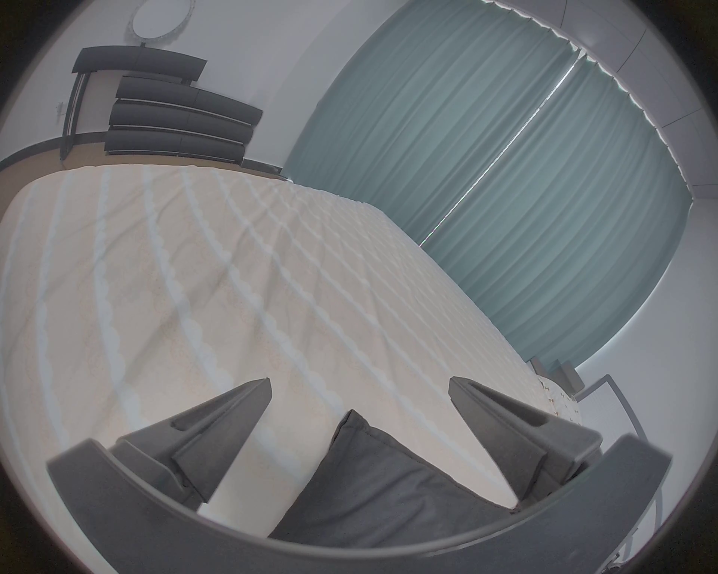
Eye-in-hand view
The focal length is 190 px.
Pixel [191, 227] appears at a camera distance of 0.22 metres.
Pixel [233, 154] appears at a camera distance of 1.31 metres.
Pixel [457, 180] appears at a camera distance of 1.17 metres.
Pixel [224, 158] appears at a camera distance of 1.27 metres.
